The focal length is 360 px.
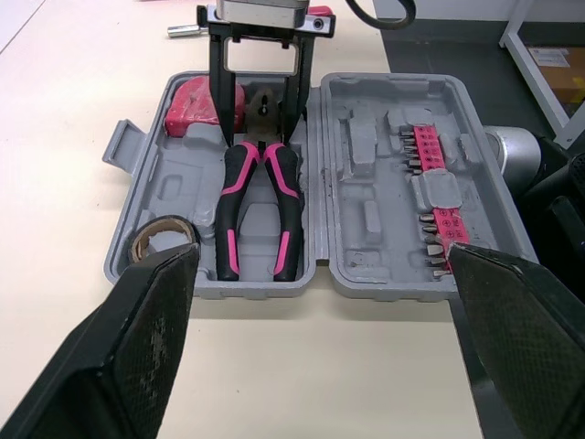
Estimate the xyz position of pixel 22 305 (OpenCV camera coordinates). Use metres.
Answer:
(-0.159, 0.050, 0.204)

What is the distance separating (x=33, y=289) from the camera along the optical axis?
0.210m

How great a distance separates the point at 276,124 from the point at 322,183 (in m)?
0.059

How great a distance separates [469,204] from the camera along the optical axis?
0.231 metres

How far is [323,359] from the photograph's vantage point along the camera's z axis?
186 mm

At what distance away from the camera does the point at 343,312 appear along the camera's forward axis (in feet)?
0.658

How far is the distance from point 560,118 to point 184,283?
62.35 inches

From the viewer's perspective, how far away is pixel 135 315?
2.46 inches

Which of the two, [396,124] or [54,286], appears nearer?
[54,286]

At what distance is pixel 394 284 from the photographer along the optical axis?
0.192m

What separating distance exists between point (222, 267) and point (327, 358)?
7.5cm

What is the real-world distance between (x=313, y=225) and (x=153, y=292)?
0.506ft

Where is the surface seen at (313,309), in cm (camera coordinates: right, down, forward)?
(0.9, 5.1, 20.1)

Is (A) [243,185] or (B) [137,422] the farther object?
(A) [243,185]

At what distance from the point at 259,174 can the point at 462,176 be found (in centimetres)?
14.1

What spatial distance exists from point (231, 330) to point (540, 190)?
9.07 inches

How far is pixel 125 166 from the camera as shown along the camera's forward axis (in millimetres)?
235

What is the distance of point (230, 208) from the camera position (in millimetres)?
218

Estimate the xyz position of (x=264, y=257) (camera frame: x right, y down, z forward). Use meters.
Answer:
(-0.019, 0.023, 0.216)

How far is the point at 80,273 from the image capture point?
0.707 ft

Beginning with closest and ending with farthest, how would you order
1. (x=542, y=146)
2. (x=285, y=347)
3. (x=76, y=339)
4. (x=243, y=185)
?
(x=76, y=339)
(x=285, y=347)
(x=243, y=185)
(x=542, y=146)

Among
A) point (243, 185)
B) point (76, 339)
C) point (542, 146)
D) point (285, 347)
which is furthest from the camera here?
point (542, 146)
